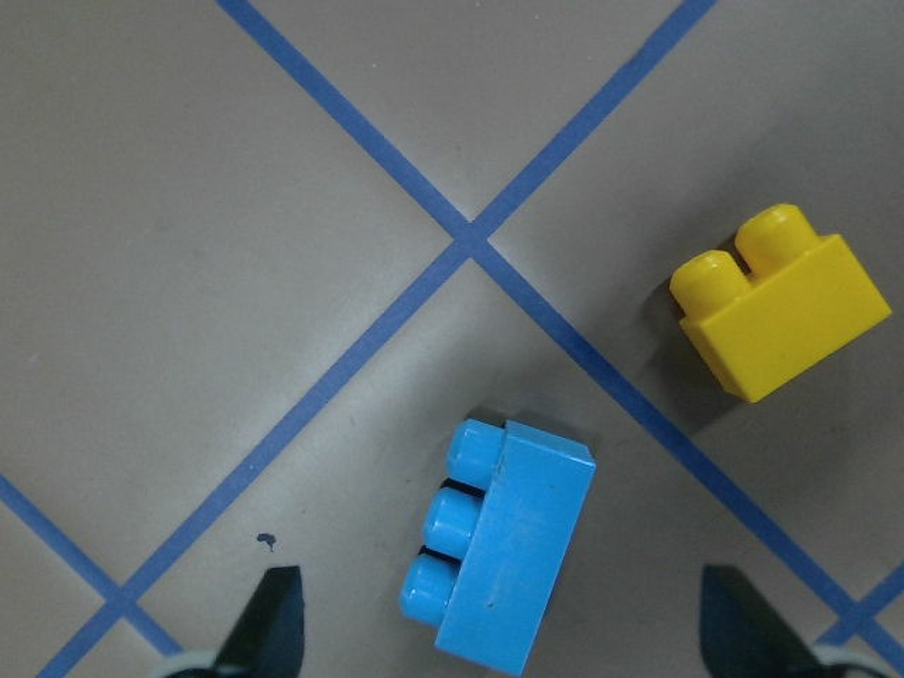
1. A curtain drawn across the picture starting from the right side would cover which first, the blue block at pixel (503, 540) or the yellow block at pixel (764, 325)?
The yellow block
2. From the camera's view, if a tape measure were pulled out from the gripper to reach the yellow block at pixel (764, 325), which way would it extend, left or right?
Right
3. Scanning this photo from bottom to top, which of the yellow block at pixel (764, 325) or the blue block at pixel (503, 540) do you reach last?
The yellow block
